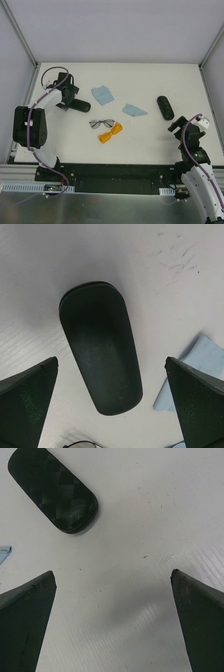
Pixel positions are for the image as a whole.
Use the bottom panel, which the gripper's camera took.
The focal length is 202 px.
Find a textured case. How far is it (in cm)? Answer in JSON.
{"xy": [53, 486], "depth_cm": 23.6}
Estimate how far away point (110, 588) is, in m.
0.230
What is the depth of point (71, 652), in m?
0.234
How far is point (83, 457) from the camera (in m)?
0.268
